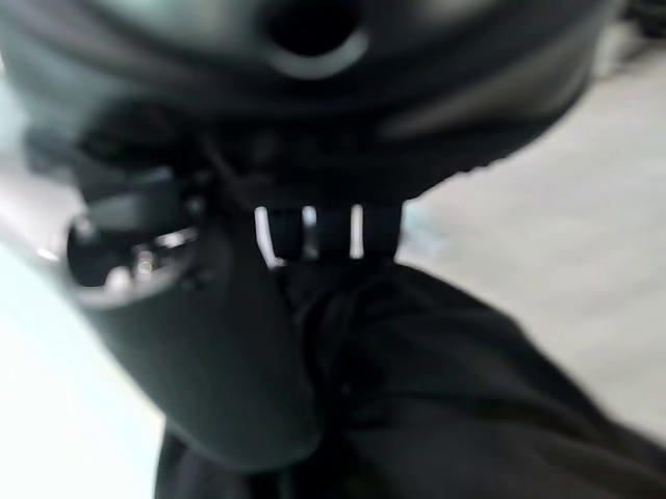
Q1. Which is closer to the camera if you compare the spot at (348, 208) and the spot at (250, 447)?
a. the spot at (348, 208)
b. the spot at (250, 447)
A1. b.

Q2. Looking at this photo, what's the depth of the spot at (497, 311)?
a. 6.8 cm
b. 4.4 cm
c. 16.4 cm
d. 10.6 cm
A2. d.

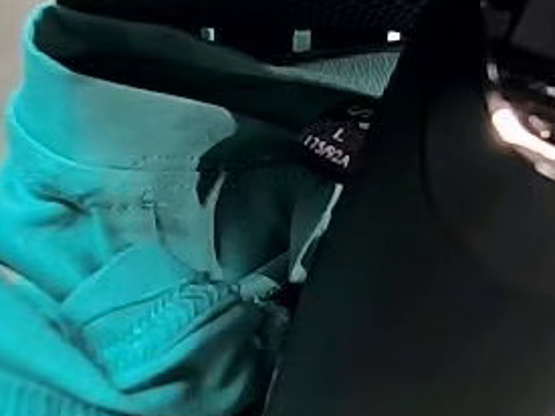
Q3. Which is closer to the camera if you compare the spot at (257, 291) and the spot at (392, 11)?
a. the spot at (257, 291)
b. the spot at (392, 11)
A3. b.

Q4. Looking at this photo, what's the depth of the spot at (342, 170)?
a. 9.5 cm
b. 4.3 cm
c. 6.4 cm
A4. a.

